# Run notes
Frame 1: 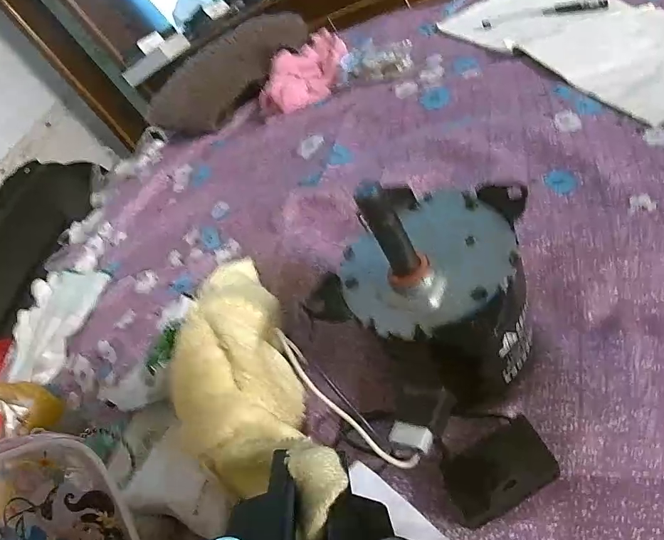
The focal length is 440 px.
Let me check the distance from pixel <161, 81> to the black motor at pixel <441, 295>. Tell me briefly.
Around 141 centimeters, point to point.
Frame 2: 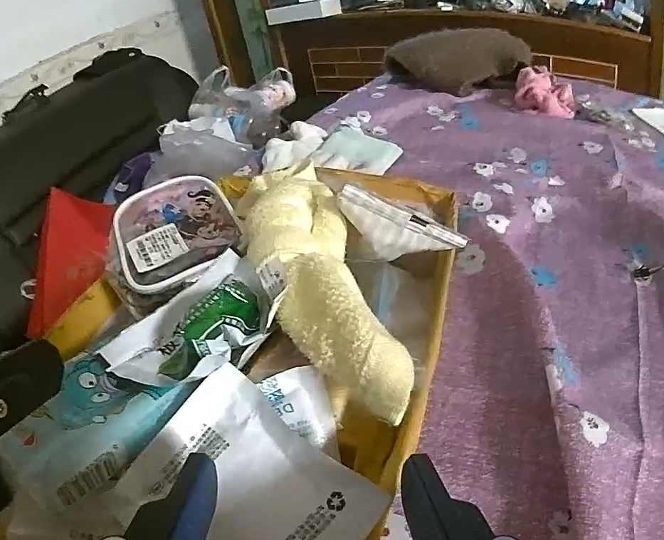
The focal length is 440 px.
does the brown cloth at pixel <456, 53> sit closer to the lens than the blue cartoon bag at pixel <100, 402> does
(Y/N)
N
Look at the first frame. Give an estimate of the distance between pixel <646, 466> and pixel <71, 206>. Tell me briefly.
About 150 centimeters apart.
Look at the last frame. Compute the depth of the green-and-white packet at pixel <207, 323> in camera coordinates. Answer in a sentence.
That's 17 centimeters.
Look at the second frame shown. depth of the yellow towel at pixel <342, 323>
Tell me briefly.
15 centimeters.
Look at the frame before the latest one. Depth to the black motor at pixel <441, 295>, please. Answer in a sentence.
It's roughly 12 centimeters from the lens.
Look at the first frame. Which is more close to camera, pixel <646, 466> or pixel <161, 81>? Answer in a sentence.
The nearer one is pixel <646, 466>.
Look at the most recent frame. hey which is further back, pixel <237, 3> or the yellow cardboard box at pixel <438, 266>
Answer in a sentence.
Pixel <237, 3> is farther.
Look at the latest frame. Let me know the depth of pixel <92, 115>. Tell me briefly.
Looks like 108 centimeters.
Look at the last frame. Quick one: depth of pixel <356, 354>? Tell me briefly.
14 centimeters.
